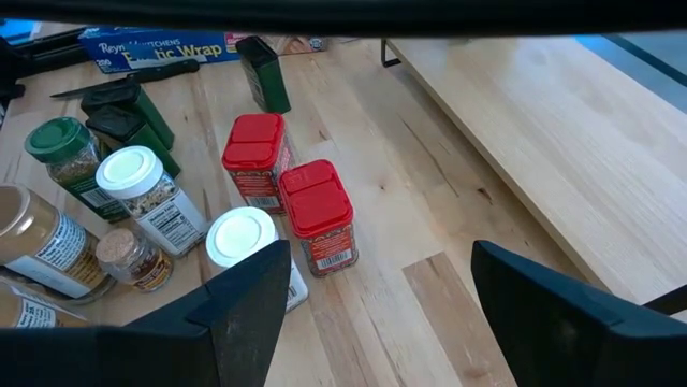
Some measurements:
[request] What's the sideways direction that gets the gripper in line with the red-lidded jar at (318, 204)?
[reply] left
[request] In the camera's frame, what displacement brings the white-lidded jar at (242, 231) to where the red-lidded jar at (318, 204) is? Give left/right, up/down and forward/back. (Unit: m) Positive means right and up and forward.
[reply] [0.045, 0.016, 0.039]
